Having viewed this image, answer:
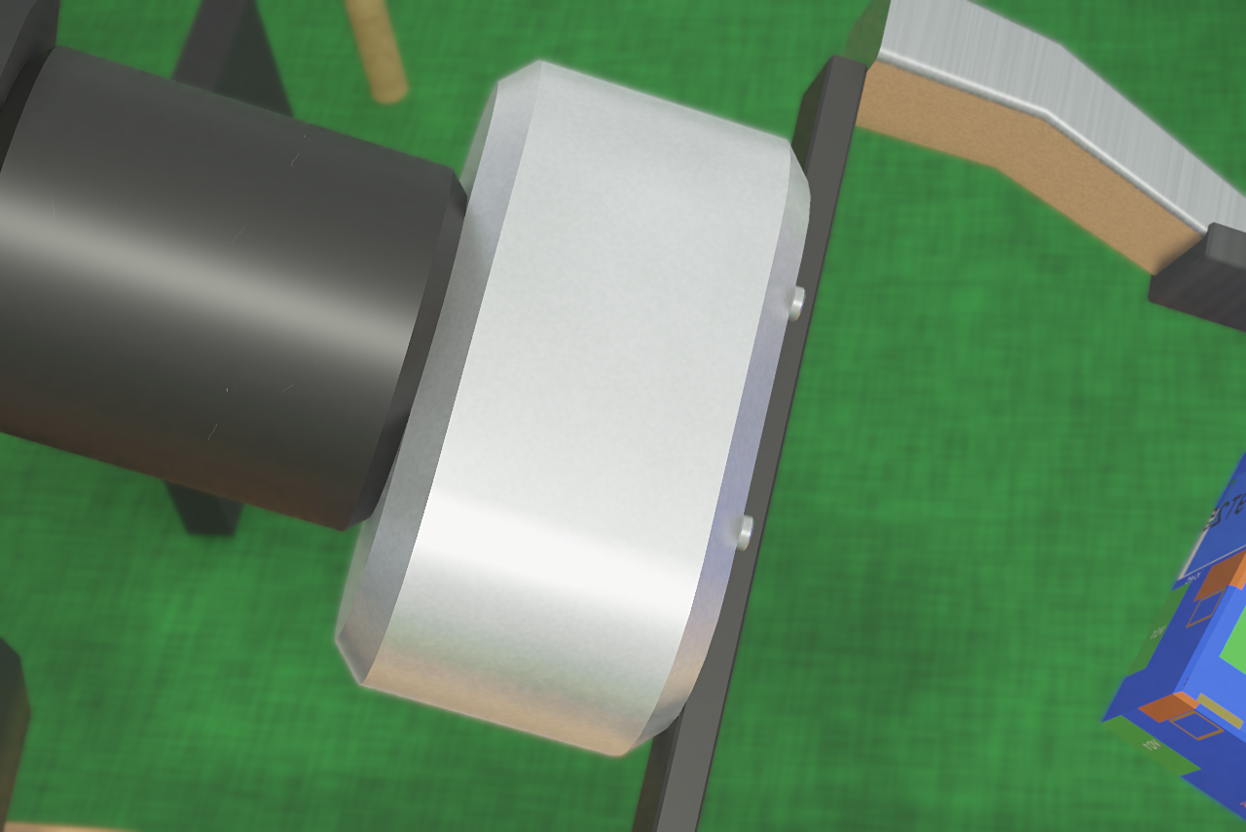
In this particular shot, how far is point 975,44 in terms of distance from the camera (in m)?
0.372

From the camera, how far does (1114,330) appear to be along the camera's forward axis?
1.674m

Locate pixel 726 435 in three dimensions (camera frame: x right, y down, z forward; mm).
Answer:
(14, 3, 332)

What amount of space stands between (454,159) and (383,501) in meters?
1.559

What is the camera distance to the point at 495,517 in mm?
322

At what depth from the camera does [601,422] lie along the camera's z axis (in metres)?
0.329

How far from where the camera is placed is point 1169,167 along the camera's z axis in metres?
0.376

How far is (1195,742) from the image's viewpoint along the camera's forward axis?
0.359 m

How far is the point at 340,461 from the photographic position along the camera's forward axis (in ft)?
1.080

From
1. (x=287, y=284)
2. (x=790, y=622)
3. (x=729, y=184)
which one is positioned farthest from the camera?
(x=790, y=622)

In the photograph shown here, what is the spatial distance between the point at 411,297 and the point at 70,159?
4.7 cm

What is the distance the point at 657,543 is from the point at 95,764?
1299 millimetres

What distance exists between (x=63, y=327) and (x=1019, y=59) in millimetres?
147

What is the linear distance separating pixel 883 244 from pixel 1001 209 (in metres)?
0.087

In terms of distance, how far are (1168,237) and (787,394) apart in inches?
2.73

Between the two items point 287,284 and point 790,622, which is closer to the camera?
point 287,284

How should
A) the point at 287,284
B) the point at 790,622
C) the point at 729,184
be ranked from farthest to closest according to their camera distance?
the point at 790,622 → the point at 729,184 → the point at 287,284

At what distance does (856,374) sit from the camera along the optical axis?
5.516 ft

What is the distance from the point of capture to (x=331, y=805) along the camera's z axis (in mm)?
1521

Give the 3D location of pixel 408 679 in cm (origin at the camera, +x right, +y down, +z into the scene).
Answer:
(-2.8, 3.5, 33.2)

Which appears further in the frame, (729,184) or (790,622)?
(790,622)

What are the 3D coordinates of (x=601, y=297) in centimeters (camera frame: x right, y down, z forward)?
(-0.3, -1.6, 33.4)

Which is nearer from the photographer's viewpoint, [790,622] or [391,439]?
[391,439]
